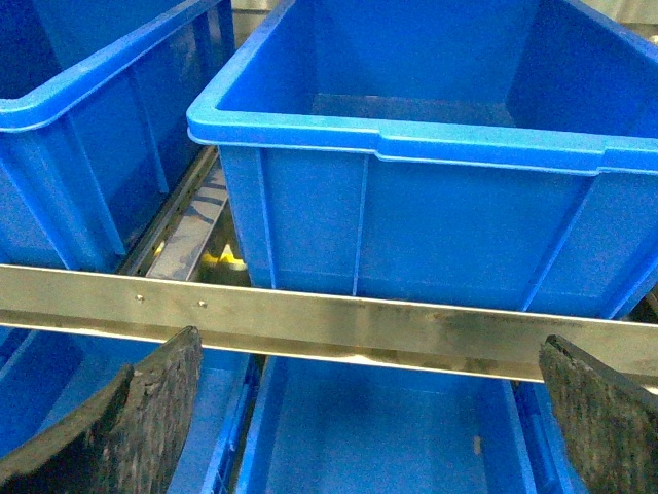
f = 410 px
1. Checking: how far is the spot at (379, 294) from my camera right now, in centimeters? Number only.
34.1
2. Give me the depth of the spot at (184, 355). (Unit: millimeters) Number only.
91
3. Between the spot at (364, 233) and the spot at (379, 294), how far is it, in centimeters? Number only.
7.2
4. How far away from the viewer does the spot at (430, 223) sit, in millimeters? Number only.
277
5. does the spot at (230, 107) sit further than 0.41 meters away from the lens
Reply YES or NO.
NO
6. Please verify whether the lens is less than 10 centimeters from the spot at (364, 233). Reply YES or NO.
NO
